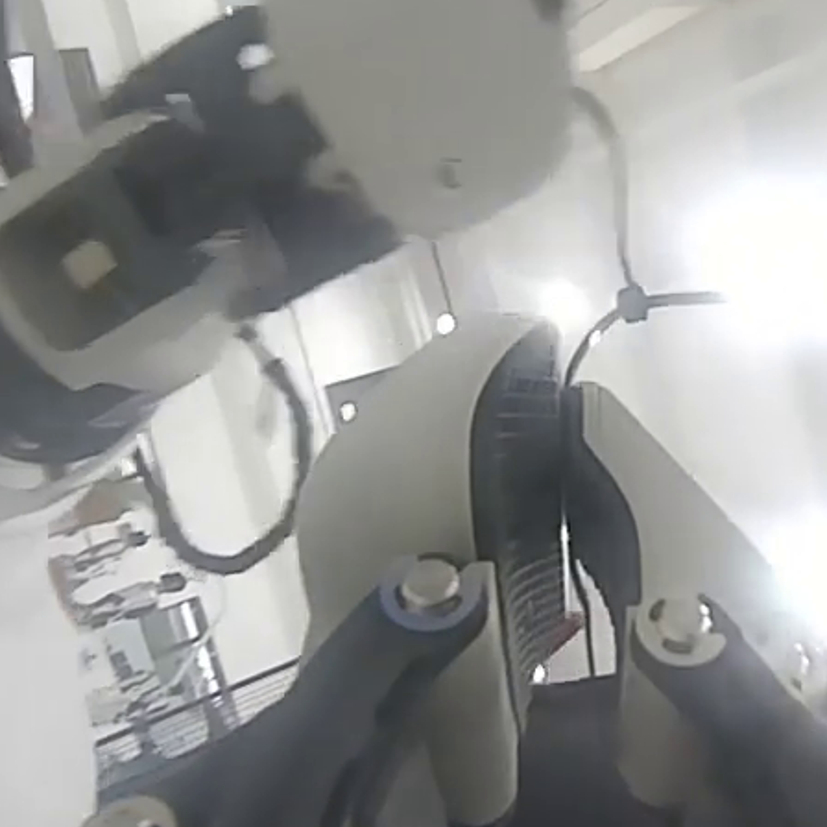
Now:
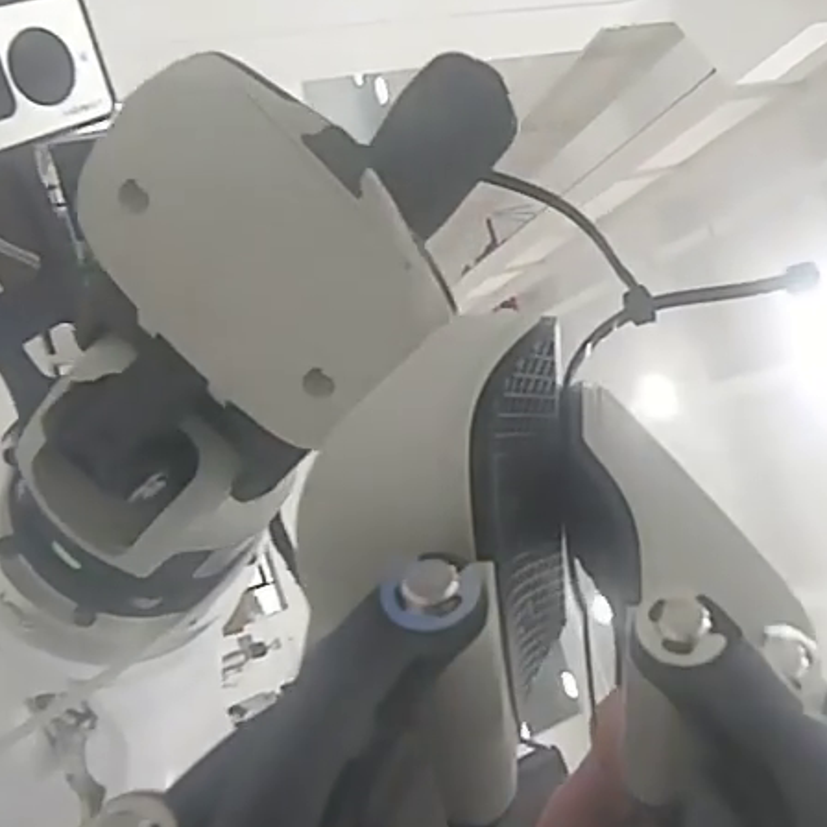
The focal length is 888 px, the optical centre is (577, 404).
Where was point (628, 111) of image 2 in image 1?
hidden
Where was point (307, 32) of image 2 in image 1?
out of view
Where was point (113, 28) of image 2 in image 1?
out of view
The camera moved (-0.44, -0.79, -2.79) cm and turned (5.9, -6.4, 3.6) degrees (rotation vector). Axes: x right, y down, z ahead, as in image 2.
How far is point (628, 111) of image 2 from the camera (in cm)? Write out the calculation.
Same point in image 1: hidden, so can't triangulate
Depth by eye ≈ 793.7 cm
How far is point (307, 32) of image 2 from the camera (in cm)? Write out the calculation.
Same point in image 1: out of view, so can't triangulate
Depth by eye ≈ 513.0 cm
